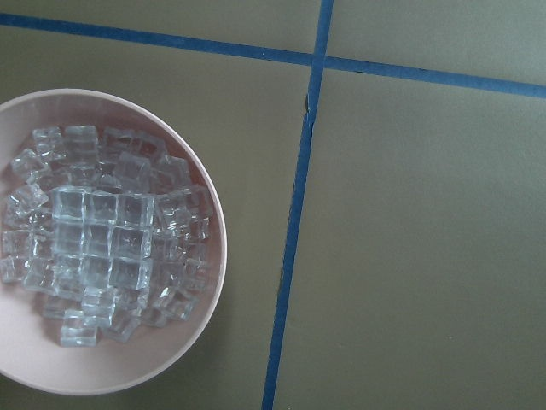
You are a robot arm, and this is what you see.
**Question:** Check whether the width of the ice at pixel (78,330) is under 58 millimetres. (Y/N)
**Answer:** Y

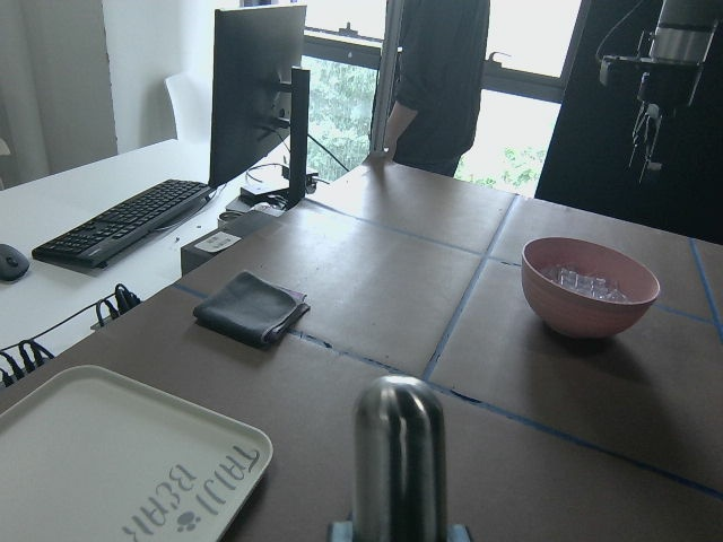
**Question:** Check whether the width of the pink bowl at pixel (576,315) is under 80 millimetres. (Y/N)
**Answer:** N

